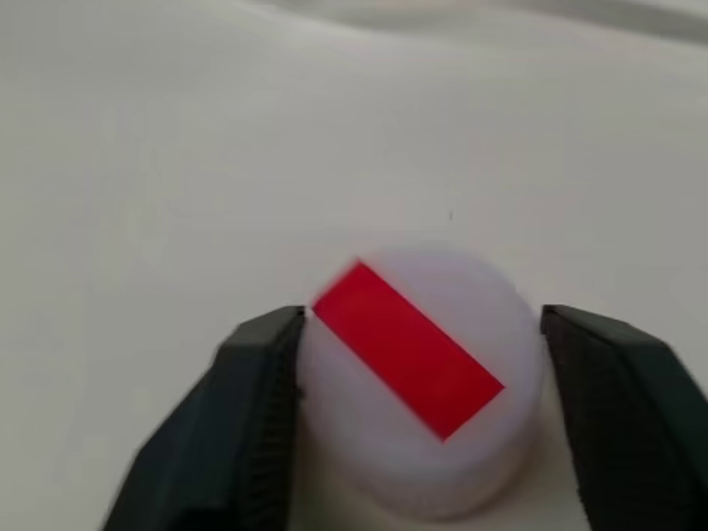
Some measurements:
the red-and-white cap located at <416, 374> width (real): 3.5 centimeters.
